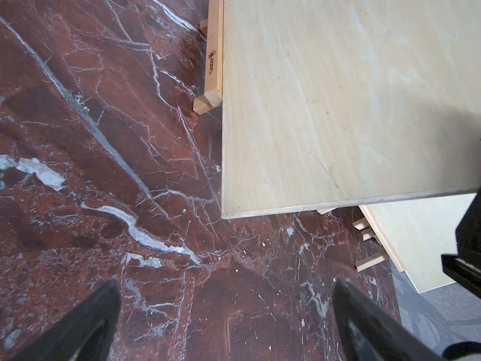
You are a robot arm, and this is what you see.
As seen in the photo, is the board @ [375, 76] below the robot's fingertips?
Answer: No.
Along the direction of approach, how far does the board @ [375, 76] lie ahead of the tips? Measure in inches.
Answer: Around 5.4 in.
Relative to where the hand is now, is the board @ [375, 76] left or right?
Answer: Right.
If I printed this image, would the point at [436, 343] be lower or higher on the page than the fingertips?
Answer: Lower.
